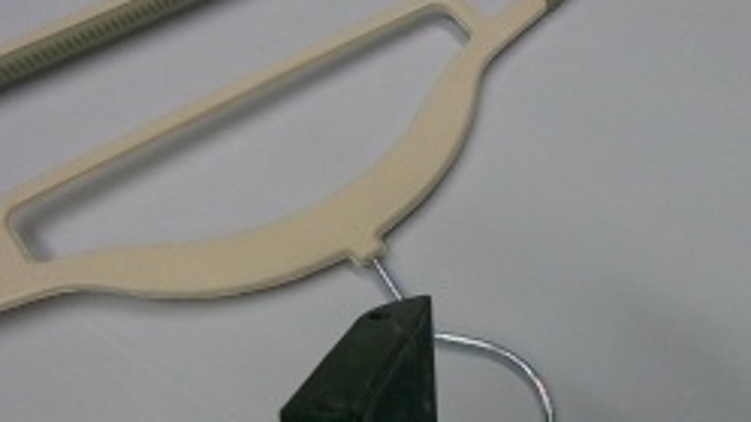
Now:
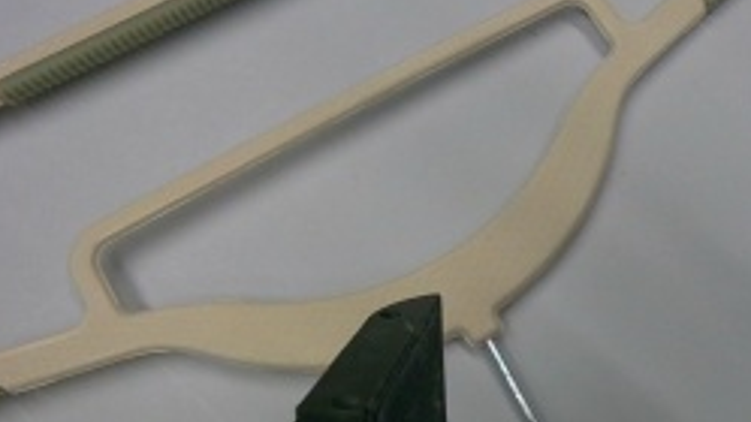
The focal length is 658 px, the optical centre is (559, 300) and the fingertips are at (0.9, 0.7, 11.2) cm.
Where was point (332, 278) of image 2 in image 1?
[232, 223]
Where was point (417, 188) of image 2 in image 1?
[307, 150]
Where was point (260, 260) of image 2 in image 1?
[165, 214]
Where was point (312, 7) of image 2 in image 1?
[214, 25]
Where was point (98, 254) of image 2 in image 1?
[10, 216]
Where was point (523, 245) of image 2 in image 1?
[400, 184]
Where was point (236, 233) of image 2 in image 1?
[142, 195]
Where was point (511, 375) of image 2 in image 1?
[395, 288]
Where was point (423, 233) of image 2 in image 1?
[313, 184]
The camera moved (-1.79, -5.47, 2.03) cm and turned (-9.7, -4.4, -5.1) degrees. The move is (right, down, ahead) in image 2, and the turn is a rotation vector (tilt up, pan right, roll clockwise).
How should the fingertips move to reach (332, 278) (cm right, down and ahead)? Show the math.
Same point in image 1: (232, 223)
Lens distortion: small
With the camera's turn undone = (232, 223) rotated by (9.7, 4.4, 5.1) degrees = (295, 84)
Parallax in y = 84 − 278 = -194 px
Pixels from centre = 84 − 300 = -216 px
Depth = (focal length × move down − pixels from centre × move ahead) ÷ parallax = (658 × (-5.47) − (-216) × 2.03) ÷ (-194) = (-3599.26 − (-438.48)) ÷ (-194) = -3160.78 ÷ (-194) = 16.3 cm
Right of the camera = (x − centre x) × depth ÷ focal length = (332 − 559) × 16.3 ÷ 658 = -5.6 cm
Down from the camera = (y − centre y) × depth ÷ focal length = (278 − 300) × 16.3 ÷ 658 = -0.5 cm
From the fingertips = (right, down, depth) − fingertips = (-5.6, -0.5, 16.3) − (0.9, 0.7, 11.2) = (-6.5, -1.2, 5.1) cm
Between the fingers? no
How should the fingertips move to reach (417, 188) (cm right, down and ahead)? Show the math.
Same point in image 1: (307, 150)
Lens distortion: small
With the camera's turn undone = (307, 150) rotated by (9.7, 4.4, 5.1) degrees = (370, 12)
Parallax in y = 12 − 188 = -176 px
Pixels from centre = 12 − 300 = -288 px
Depth = (focal length × move down − pixels from centre × move ahead) ÷ parallax = (658 × (-5.47) − (-288) × 2.03) ÷ (-176) = (-3599.26 − (-584.64)) ÷ (-176) = -3014.62 ÷ (-176) = 17.1 cm
Right of the camera = (x − centre x) × depth ÷ focal length = (417 − 559) × 17.1 ÷ 658 = -3.7 cm
Down from the camera = (y − centre y) × depth ÷ focal length = (188 − 300) × 17.1 ÷ 658 = -2.9 cm
From the fingertips = (right, down, depth) − fingertips = (-3.7, -2.9, 17.1) − (0.9, 0.7, 11.2) = (-4.6, -3.6, 5.9) cm
Between the fingers? no
